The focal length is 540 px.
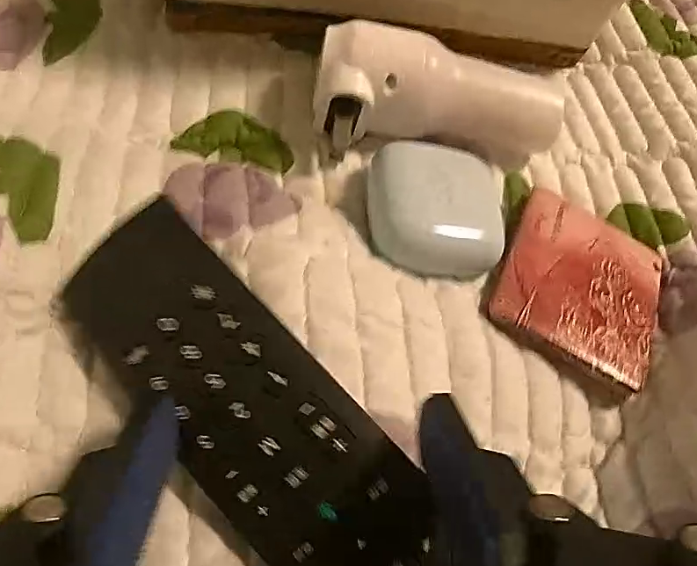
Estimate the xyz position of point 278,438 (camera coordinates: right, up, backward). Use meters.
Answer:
(-0.015, -0.035, -0.119)

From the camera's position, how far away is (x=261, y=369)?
0.124 m

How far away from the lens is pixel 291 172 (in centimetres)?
19.6

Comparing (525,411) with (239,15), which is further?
(239,15)

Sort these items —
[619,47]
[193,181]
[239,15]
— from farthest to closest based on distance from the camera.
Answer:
1. [619,47]
2. [239,15]
3. [193,181]

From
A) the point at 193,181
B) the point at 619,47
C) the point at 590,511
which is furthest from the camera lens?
the point at 619,47

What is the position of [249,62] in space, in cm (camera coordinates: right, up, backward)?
(-4.2, 9.7, -22.1)

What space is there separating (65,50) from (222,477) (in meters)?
0.190

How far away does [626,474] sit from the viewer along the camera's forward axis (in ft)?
0.513

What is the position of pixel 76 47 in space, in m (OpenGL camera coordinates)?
(-0.117, 0.103, -0.198)

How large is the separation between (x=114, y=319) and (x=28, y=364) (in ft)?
0.100

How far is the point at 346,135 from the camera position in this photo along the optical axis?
7.57 inches

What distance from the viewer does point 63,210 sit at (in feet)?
0.497

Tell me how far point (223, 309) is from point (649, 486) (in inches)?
5.60

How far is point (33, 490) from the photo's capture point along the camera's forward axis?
0.114 metres

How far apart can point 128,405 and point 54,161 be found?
0.293ft

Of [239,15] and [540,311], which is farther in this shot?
[239,15]

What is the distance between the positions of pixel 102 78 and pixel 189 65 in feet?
0.126

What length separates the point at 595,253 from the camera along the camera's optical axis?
0.643ft

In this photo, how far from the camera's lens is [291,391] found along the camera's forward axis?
0.123 meters

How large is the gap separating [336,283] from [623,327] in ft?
0.353

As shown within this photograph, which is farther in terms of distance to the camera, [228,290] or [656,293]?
[656,293]

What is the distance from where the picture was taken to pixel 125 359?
12.1 cm
